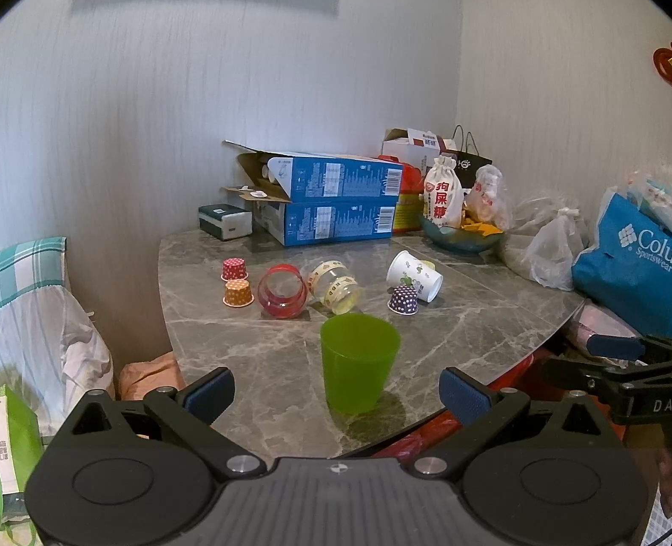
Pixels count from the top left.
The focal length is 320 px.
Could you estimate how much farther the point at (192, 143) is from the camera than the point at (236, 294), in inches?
10.3

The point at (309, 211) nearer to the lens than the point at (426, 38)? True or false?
true

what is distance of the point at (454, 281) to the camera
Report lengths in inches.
23.9

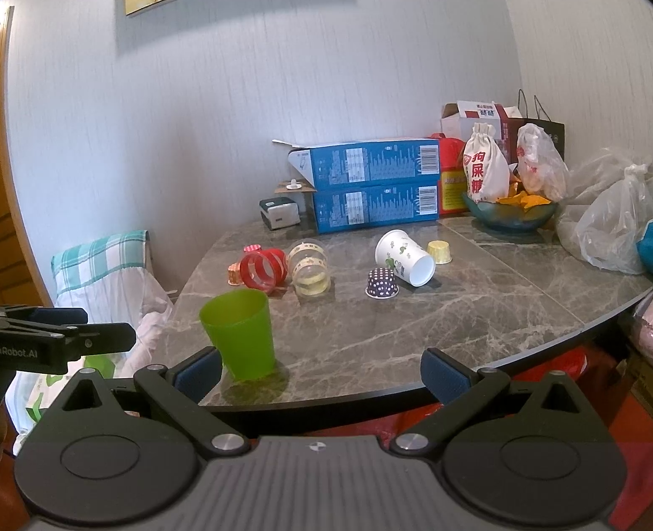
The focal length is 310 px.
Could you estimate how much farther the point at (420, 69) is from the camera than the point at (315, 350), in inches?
18.6

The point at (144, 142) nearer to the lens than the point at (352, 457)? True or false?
false

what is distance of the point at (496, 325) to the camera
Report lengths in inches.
13.3

